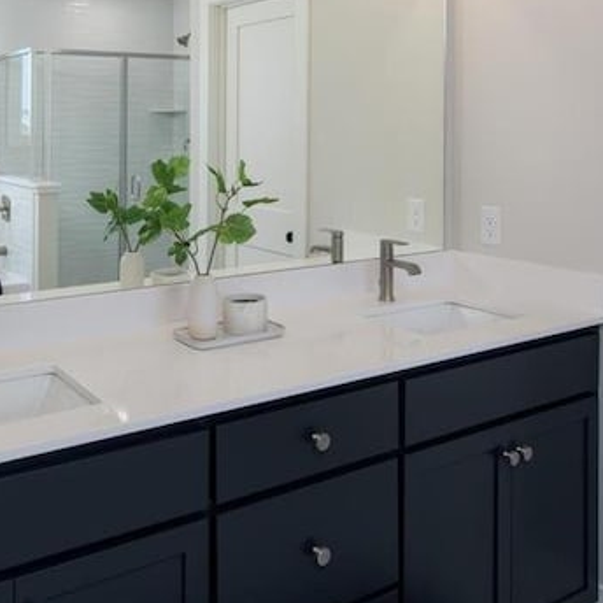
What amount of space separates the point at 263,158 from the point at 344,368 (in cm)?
80

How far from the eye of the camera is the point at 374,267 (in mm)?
2491

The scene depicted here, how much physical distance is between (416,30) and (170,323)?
1.23m

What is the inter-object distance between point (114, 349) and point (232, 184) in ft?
1.96

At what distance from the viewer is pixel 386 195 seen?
8.32 ft

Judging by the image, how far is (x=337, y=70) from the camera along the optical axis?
240 centimetres

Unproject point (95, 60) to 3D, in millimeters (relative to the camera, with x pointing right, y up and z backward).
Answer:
(-511, 596, -1915)

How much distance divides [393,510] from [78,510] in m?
0.75

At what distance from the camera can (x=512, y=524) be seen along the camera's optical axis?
211 centimetres

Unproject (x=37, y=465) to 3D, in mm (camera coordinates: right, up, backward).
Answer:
(-423, -260, -1303)

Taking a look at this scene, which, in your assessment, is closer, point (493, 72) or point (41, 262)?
point (41, 262)

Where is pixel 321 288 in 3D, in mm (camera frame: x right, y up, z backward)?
(57, 42, -2383)

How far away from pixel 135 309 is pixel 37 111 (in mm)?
541

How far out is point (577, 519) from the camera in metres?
2.29

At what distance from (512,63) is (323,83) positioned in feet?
1.85

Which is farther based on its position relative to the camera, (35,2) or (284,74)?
(284,74)

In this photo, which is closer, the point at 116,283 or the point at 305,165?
the point at 116,283

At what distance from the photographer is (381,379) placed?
1776 millimetres

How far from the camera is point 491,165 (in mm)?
2494

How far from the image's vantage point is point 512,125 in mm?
2413

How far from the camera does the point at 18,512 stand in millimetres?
1291
